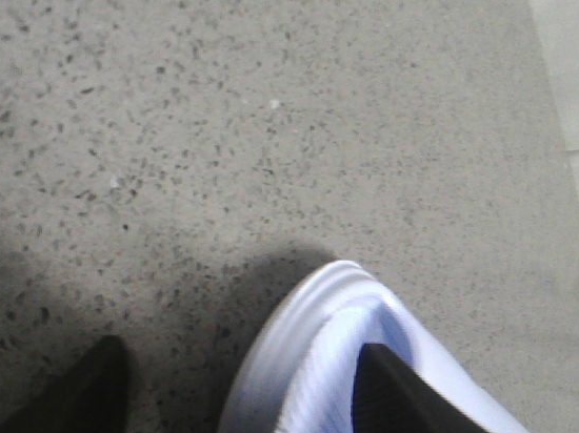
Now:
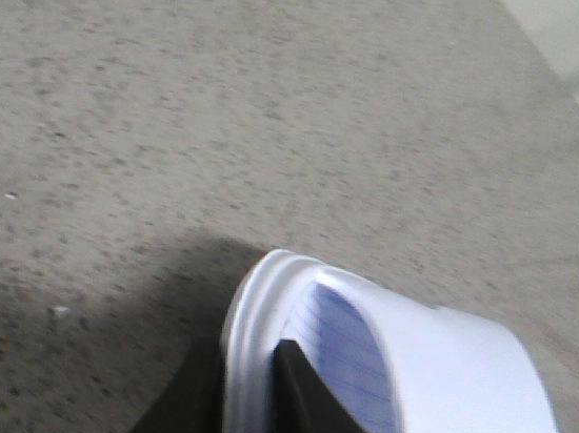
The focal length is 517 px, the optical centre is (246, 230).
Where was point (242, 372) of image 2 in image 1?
moved
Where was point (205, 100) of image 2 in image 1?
[373, 188]
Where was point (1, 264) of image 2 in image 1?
[201, 266]
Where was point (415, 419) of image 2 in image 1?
out of view
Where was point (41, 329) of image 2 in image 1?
[206, 337]
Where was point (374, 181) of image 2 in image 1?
[459, 313]
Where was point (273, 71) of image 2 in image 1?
[423, 185]
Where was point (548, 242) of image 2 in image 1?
[556, 427]
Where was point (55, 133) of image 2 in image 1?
[272, 171]
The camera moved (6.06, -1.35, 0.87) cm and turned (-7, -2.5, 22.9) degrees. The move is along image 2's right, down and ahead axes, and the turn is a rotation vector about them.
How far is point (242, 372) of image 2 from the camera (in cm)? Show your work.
Same point in image 1: it moved, so can't triangulate
Depth ~ 10.7 cm
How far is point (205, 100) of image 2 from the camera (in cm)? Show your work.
Same point in image 1: (373, 188)
Lens distortion: small
With the camera's turn undone = (373, 188) rotated by (7, 2.5, -22.9) degrees = (360, 72)
Parallax in x = 360 - 205 = 155 px
Pixels from centre = 360 - 246 = 114 px
Depth = (focal length * move right - pixels from centre * move ahead) / parallax = (517 * 6.06 - 114 * 0.87) / 155 = (3133.02 - 99.18) / 155 = 3033.84 / 155 = 19.6 cm
